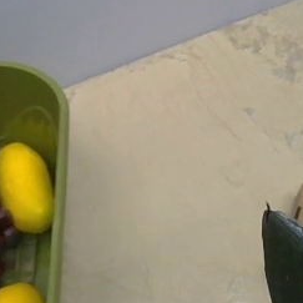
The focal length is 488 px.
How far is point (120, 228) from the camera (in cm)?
56.2
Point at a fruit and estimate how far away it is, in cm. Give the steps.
Position in the image: (25, 186)
Opposite edges: (8, 145), (41, 233)
Apparent span = sqrt((41 - 8)**2 + (233 - 145)**2) = 94 px
Actual span ~ 10.1 cm
Distance = focal length * actual span / apparent span = 488 * 10.1 / 94 = 52.4 cm
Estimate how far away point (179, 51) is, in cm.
79.2
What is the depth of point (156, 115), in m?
0.690
